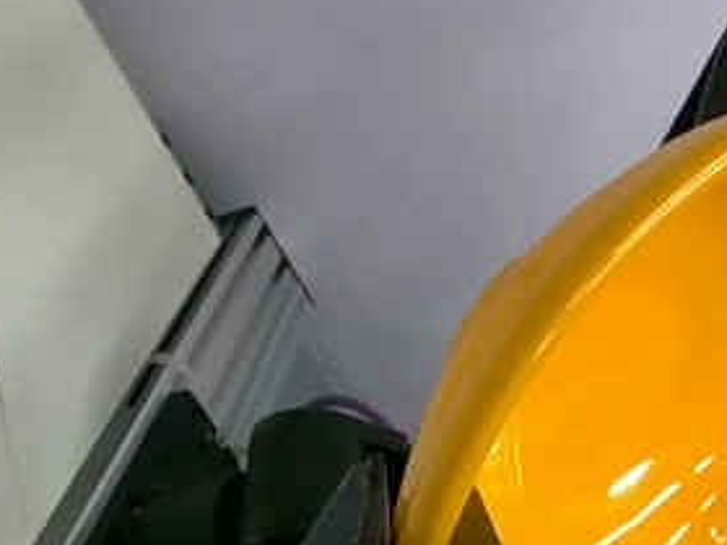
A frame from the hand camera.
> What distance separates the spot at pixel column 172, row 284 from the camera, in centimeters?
The distance from the camera to the spot at pixel column 172, row 284 is 64.5 centimeters.
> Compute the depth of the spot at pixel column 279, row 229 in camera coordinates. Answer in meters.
The spot at pixel column 279, row 229 appears at a camera distance of 0.765 meters.
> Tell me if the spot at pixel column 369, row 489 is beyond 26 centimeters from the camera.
no
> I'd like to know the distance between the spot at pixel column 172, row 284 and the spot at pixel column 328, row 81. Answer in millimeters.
The Euclidean distance from the spot at pixel column 172, row 284 to the spot at pixel column 328, row 81 measures 169 millimeters.
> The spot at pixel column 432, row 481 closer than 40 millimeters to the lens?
no
